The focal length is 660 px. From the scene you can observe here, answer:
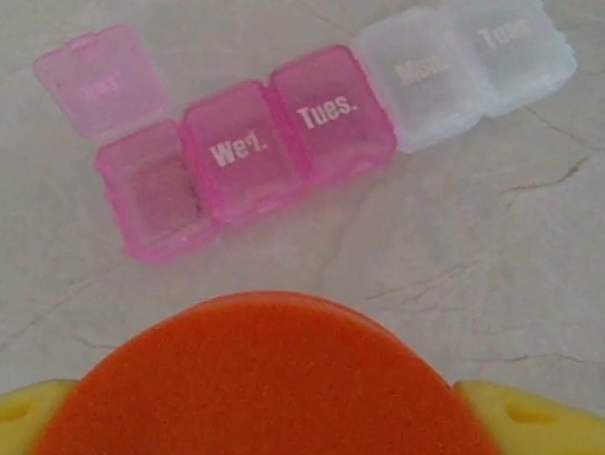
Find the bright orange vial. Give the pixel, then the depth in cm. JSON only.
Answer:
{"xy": [267, 405], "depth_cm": 7.5}

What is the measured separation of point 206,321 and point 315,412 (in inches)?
0.63

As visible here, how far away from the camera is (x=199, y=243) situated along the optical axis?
0.202m

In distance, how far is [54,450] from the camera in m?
0.074

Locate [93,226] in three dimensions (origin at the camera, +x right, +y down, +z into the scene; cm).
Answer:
(-6.8, 0.0, 21.4)

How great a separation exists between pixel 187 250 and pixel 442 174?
8.4cm

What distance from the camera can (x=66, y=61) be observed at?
0.549 ft

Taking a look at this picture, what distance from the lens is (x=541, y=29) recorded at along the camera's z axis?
0.651 feet

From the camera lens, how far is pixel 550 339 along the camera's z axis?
7.88 inches

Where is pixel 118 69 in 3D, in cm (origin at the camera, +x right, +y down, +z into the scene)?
(-5.0, -4.3, 17.6)

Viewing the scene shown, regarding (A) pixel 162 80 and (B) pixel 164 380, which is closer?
(B) pixel 164 380

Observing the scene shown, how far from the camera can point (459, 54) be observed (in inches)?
7.74

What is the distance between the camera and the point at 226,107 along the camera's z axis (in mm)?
196

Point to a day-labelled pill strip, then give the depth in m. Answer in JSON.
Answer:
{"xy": [304, 127], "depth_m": 0.193}

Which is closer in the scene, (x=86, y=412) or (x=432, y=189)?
(x=86, y=412)

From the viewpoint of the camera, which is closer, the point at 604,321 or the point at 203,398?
the point at 203,398

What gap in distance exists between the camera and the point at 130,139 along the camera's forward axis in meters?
0.197

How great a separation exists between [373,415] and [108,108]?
0.139 meters

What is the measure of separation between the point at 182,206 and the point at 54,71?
0.172ft
